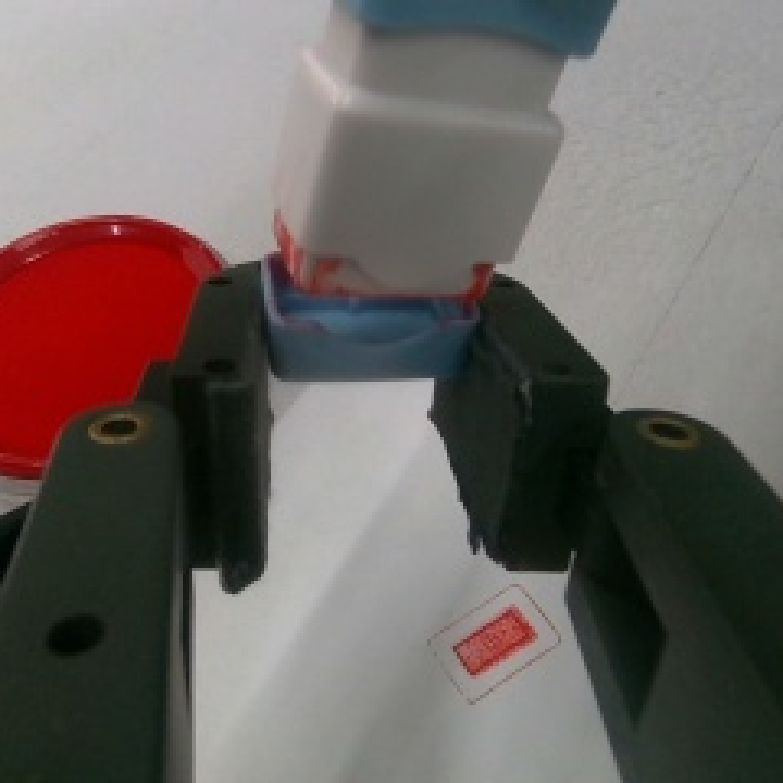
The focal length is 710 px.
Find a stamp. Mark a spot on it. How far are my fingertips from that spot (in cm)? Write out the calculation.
Where the fingertips would meet: at (338, 361), depth ≈ 10.8 cm
Stamp: at (500, 637), depth ≈ 13.3 cm
Ahead = object depth - fingertip depth = 13.3 - 10.8 = 2.5 cm
Right of the fingertips ≈ 3.2 cm
Down from the fingertips ≈ 5.1 cm
Distance = sqrt(ahead^2 + right^2 + down^2) = sqrt(2.5^2 + 3.2^2 + 5.1^2) = 6.5 cm
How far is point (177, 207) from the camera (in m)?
0.211
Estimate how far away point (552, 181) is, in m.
0.202
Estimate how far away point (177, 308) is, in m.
0.170
